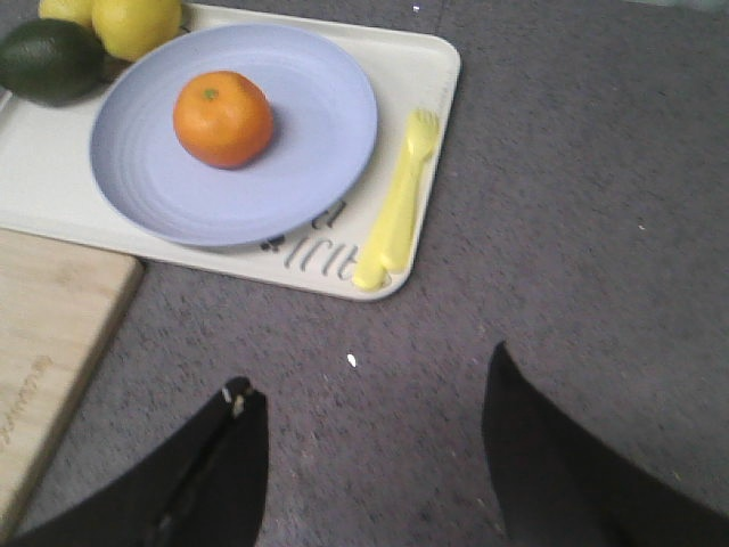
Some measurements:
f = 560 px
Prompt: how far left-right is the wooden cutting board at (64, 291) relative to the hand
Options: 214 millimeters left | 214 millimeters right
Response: 214 millimeters left

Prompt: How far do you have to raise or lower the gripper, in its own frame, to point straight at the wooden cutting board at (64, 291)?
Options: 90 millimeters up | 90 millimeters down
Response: 90 millimeters down

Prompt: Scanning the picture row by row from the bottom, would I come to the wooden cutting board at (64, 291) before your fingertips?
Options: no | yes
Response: no

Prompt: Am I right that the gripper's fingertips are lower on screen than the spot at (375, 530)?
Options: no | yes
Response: no

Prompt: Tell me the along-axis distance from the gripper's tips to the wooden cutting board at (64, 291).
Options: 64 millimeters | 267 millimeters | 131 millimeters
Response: 267 millimeters

